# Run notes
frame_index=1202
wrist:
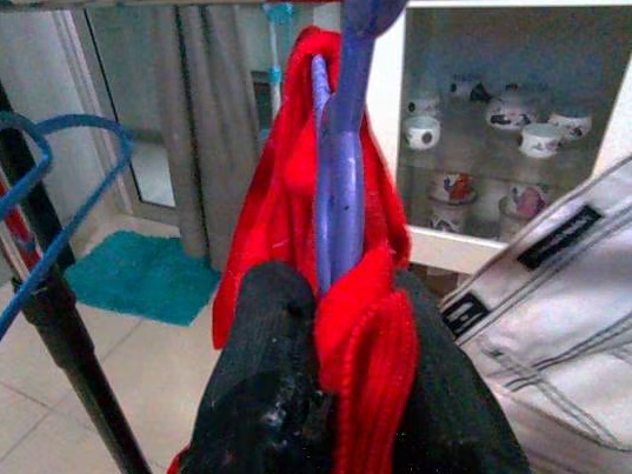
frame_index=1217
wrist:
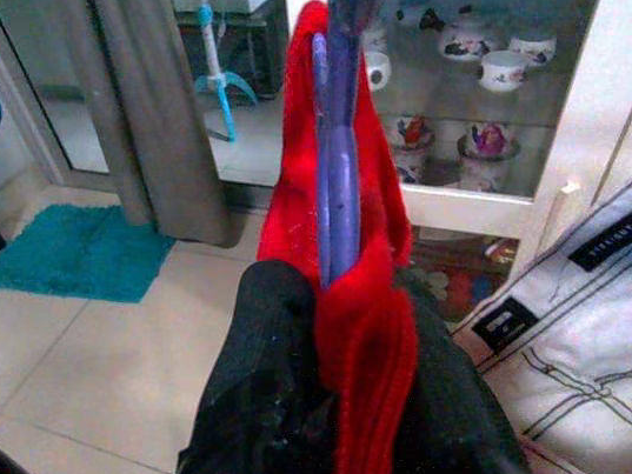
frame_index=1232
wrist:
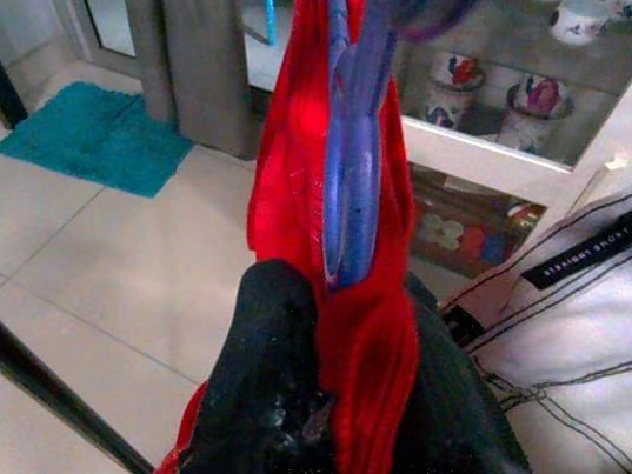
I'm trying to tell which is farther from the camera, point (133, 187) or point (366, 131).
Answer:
point (133, 187)
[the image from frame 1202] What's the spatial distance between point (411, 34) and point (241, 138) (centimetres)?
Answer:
about 49.7 cm
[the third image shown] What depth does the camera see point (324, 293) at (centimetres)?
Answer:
about 7.3 cm
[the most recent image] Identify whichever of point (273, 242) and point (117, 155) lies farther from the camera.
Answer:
point (117, 155)
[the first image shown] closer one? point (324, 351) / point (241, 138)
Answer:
point (324, 351)
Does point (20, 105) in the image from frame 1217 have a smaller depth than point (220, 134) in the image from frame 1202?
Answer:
no
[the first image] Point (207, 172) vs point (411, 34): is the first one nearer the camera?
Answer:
no
